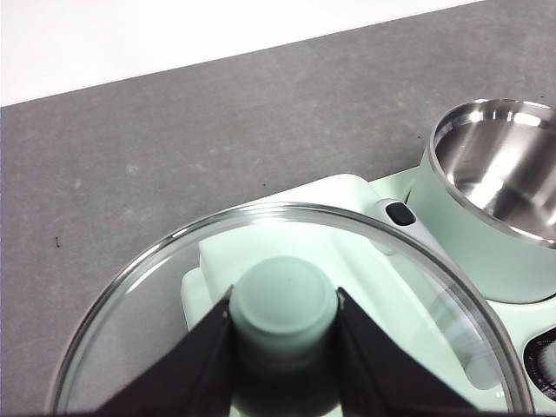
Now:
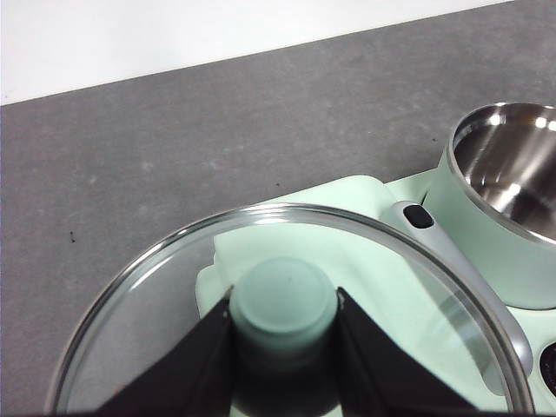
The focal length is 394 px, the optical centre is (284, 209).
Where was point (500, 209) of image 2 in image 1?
[483, 205]
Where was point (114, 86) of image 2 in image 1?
[98, 89]
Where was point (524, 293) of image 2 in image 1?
[506, 287]
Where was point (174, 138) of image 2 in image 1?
[159, 140]
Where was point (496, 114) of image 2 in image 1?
[476, 111]
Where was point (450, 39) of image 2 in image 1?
[434, 37]
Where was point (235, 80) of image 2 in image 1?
[221, 81]
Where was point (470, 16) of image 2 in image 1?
[454, 13]
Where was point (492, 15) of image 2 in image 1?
[475, 12]
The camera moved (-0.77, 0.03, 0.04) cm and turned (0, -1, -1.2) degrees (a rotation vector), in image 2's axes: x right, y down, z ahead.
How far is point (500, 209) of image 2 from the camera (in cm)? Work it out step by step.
Match in image 1: (483, 205)
Lens distortion: small
Without the rotation = (483, 205) rotated by (0, 1, 1.2) degrees = (492, 209)
Parallax in x = 492 - 500 = -8 px, too small to triangulate
Depth: about 38.8 cm
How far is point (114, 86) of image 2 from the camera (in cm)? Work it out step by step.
Match in image 1: (98, 89)
Lens distortion: small
Without the rotation = (98, 89) rotated by (0, 1, 1.2) degrees = (109, 86)
Parallax in x = 109 - 114 = -5 px, too small to triangulate
Depth: about 59.2 cm
